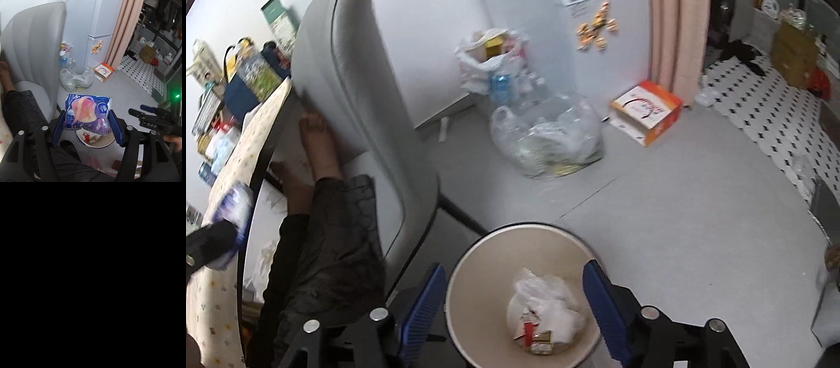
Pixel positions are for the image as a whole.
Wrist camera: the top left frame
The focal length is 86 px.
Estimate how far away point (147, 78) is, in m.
1.459
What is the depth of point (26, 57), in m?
0.364
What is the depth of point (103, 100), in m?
0.118
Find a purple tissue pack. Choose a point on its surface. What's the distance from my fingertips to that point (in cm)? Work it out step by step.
Where the fingertips would meet: pixel (86, 112), depth ≈ 13.1 cm
Purple tissue pack: pixel (87, 112), depth ≈ 10.4 cm
Forward = object depth - fingertip depth = 10.4 - 13.1 = -2.7 cm
Right of the fingertips ≈ 0.1 cm
Down from the fingertips ≈ -0.7 cm
Straight-line distance = sqrt(forward^2 + right^2 + down^2) = sqrt((-2.7)^2 + 0.1^2 + (-0.7)^2) = 2.8 cm
